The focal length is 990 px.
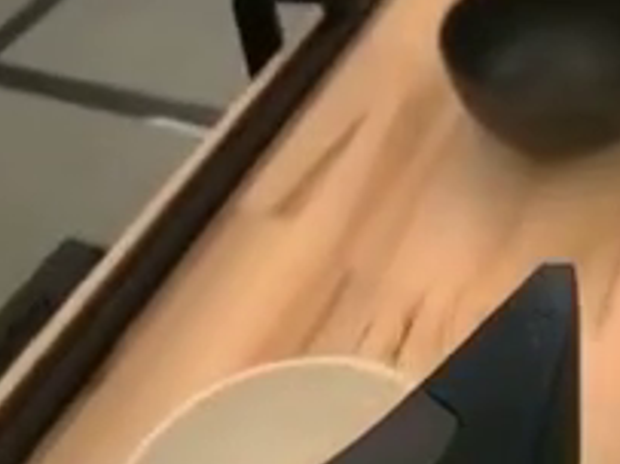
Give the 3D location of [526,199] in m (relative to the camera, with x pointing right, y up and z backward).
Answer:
(0.132, 0.019, -0.593)

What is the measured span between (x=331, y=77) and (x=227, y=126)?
0.091 m

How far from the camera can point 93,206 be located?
196.8 cm

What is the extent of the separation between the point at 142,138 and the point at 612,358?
65.68 inches

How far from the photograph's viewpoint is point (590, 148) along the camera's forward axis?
58.7 centimetres

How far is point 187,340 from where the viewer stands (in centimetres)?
57.2

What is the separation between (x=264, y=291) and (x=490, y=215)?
13.8cm

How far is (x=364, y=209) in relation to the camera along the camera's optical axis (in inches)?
24.17

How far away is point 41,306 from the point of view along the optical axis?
98.6cm

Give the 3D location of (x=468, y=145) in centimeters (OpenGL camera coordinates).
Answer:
(10.3, 5.6, -63.5)

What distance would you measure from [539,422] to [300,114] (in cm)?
62.8

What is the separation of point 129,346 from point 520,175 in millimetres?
245

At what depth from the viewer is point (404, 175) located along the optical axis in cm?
62.9

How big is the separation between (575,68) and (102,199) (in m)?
1.450

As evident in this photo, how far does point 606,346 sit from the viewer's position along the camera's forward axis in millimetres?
509

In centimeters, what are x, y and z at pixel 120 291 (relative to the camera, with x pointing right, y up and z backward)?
(-10.0, -3.1, -59.0)

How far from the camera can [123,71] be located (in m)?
2.261

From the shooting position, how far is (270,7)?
0.741 metres
